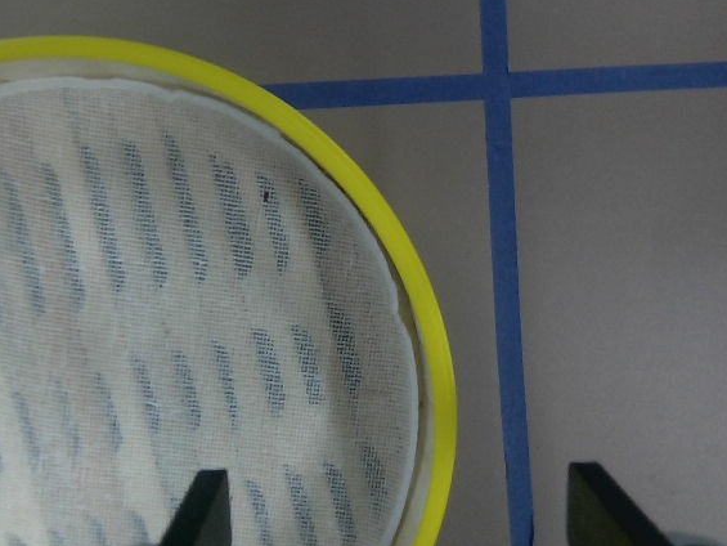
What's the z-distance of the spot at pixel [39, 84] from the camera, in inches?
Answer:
approx. 7.5 in
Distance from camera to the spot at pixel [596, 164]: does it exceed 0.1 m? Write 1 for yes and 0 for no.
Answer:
1
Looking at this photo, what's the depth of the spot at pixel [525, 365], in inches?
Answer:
approx. 9.1 in
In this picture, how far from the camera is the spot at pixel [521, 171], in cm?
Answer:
approx. 22.6 cm
